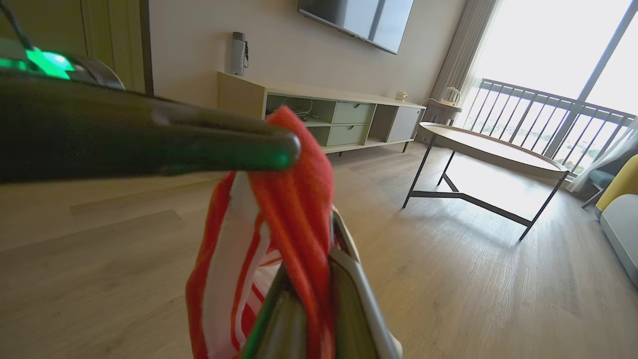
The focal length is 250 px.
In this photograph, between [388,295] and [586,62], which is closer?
[388,295]

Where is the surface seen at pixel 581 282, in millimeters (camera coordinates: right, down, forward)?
(1257, 497, 1107)

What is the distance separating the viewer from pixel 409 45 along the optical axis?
234.6 cm

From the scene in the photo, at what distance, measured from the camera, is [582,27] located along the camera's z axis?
243.6 centimetres

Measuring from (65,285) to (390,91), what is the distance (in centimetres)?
256.9

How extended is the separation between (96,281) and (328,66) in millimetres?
1722

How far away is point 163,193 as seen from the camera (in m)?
1.12

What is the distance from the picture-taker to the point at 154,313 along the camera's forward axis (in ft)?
2.04

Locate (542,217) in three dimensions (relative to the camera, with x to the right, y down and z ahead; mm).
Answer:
(1637, 287, 1744)

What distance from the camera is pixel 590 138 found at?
2612 mm

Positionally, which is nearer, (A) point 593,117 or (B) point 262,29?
(B) point 262,29

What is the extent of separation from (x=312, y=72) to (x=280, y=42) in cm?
32.2

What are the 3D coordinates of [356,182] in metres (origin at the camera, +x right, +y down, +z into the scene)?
(0.258, 0.027, 1.638)

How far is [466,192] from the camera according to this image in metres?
1.84

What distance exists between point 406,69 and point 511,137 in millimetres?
1785

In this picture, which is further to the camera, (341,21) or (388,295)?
(341,21)

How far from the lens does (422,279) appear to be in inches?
36.97

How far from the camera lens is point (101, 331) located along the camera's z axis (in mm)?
564

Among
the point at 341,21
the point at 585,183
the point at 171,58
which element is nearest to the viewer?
the point at 171,58

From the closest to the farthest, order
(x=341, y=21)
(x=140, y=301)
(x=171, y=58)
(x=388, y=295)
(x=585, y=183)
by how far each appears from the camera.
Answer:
1. (x=140, y=301)
2. (x=388, y=295)
3. (x=171, y=58)
4. (x=341, y=21)
5. (x=585, y=183)

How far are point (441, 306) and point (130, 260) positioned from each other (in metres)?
1.03

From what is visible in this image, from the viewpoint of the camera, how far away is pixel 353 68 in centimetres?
196.5

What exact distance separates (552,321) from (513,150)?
811 millimetres
